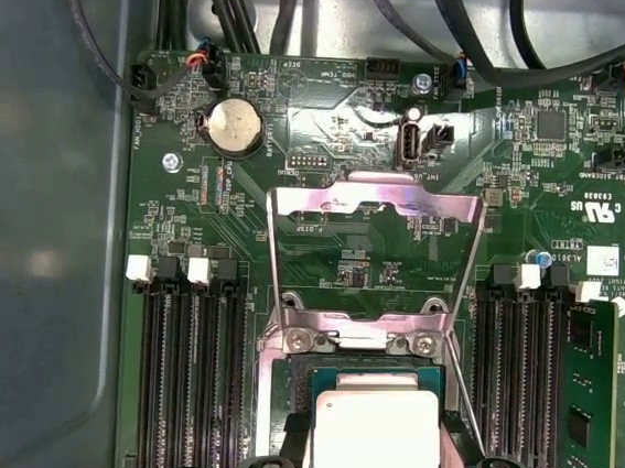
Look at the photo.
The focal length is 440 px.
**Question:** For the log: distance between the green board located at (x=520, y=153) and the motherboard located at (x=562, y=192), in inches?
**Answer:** Roughly 0.9 inches

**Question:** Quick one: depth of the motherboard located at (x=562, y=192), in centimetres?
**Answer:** Roughly 17.1 centimetres

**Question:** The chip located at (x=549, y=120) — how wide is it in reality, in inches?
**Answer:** Roughly 0.4 inches

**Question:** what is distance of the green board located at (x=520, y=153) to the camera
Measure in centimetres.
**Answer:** Roughly 17.1 centimetres

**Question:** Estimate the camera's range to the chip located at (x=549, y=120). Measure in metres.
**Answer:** Roughly 0.171 metres

